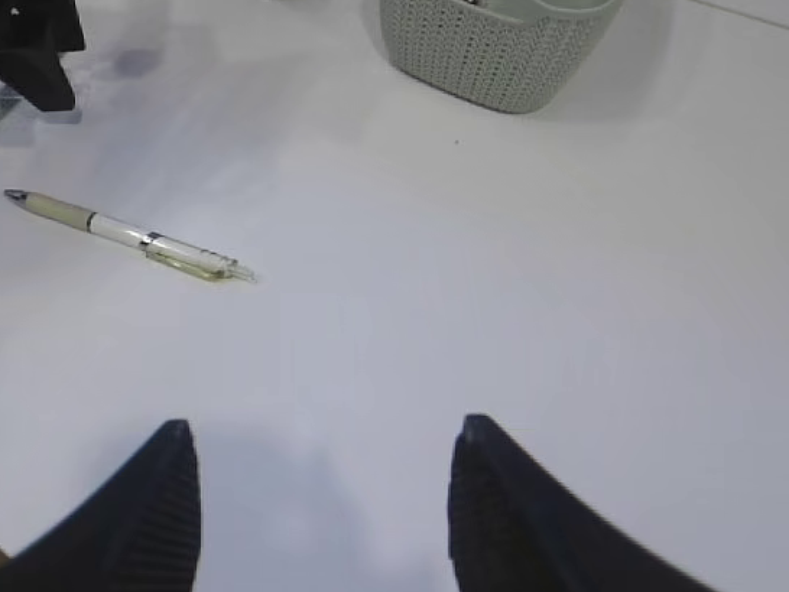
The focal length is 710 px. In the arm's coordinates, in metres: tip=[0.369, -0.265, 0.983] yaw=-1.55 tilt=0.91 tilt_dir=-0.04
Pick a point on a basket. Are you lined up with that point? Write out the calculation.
Basket: pixel (505, 55)
Spot straight below the gripper: (273, 574)
Gap right in the image ≈ 0.135 m
Gap up in the image ≈ 0.294 m
Image right, in the arm's axes = (cos(yaw), sin(yaw)) = (cos(-1.55), sin(-1.55)) = (0.021, -1.000)
Image up, in the arm's axes = (-sin(yaw), cos(yaw)) = (1.000, 0.021)
Move = gap right · image right + gap up · image up = 0.135 · (0.021, -1.000) + 0.294 · (1.000, 0.021) = (0.297, -0.129) m
Goal = tip + move = (0.369, -0.265) + (0.297, -0.129) = (0.666, -0.394) m
Distance to move = √(0.297² + (-0.129)²) = 0.324 m
Lined up (within 0.02 m)? 0.324 ≥ 0.02, so no
